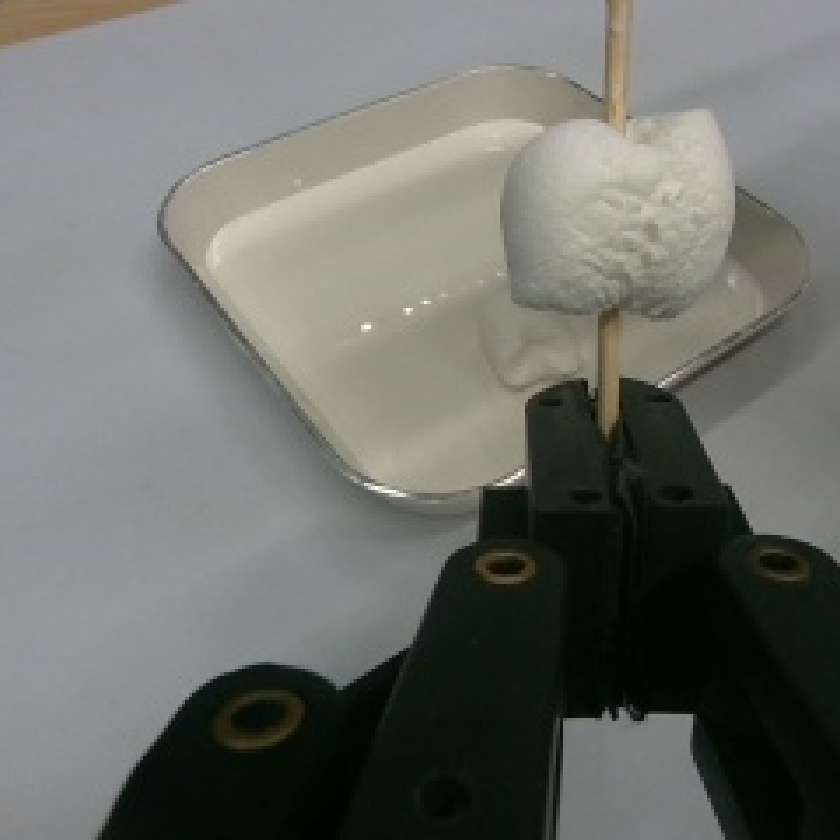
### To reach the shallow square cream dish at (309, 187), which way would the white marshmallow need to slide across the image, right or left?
left

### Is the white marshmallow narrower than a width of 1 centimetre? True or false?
False

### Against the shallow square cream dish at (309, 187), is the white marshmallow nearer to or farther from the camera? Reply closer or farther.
closer

